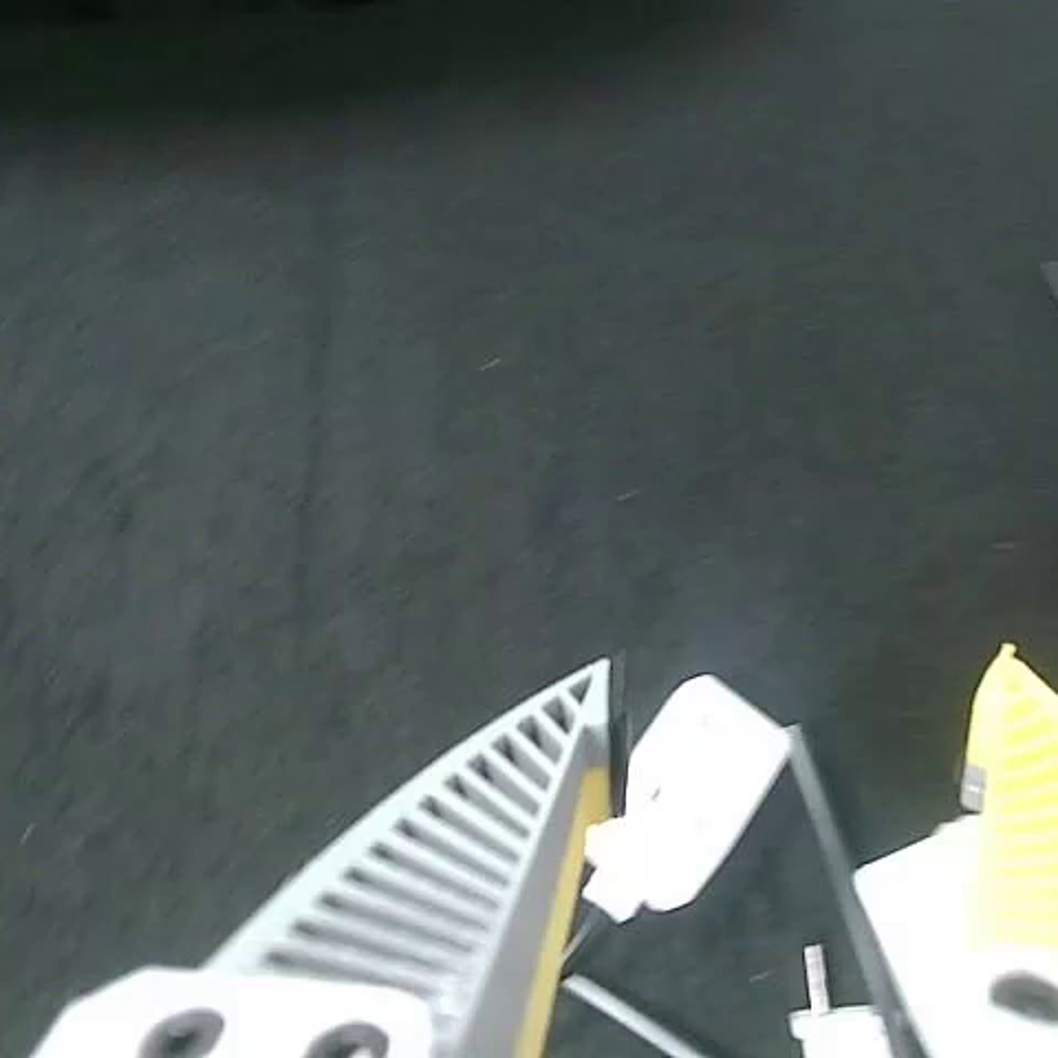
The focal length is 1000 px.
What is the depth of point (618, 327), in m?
0.315
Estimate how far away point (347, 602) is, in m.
0.277
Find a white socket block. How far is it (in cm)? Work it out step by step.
Position in the image: (691, 783)
Edges: (607, 913), (747, 702)
Size in the image = sqrt((747 - 607)**2 + (913 - 702)**2) = 253 px
Physical size ~ 6.1 cm
Distance = focal length * physical size / size in the image = 1000 * 6.1 / 253 = 24.1 cm
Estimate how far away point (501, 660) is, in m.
0.270
